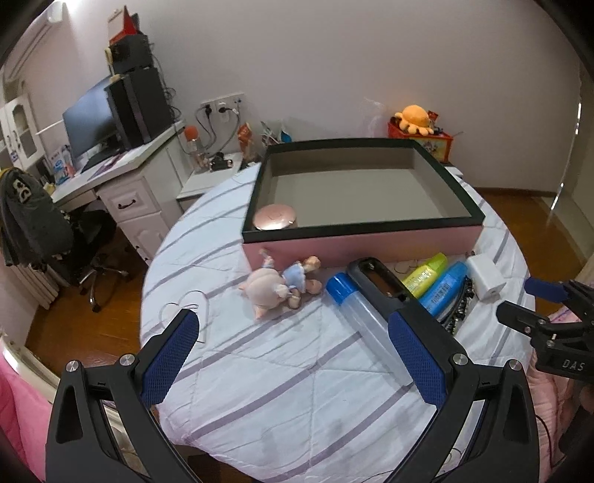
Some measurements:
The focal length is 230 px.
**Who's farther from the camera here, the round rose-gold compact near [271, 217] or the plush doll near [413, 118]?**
plush doll

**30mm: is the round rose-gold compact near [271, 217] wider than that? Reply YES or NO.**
YES

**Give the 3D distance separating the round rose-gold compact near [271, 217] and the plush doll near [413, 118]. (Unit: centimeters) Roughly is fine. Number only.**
107

